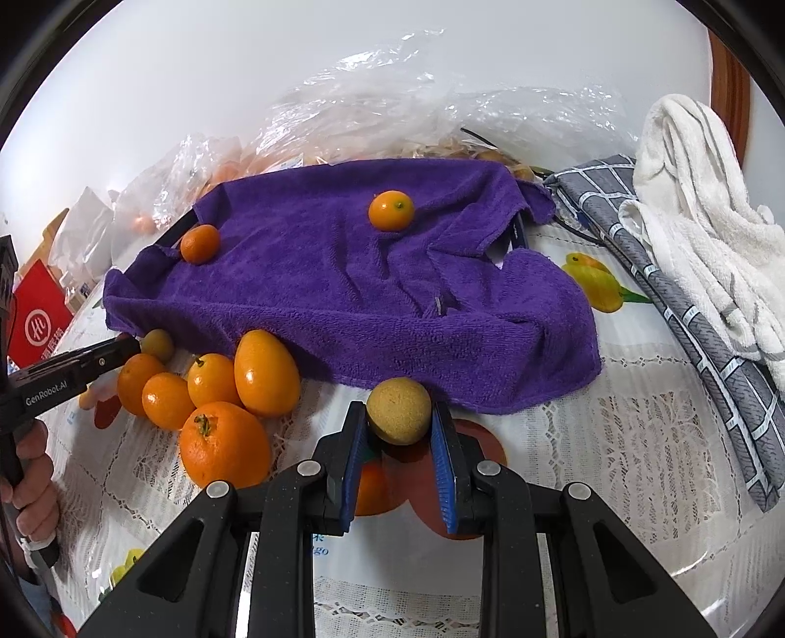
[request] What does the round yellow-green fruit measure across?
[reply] 2.5 cm
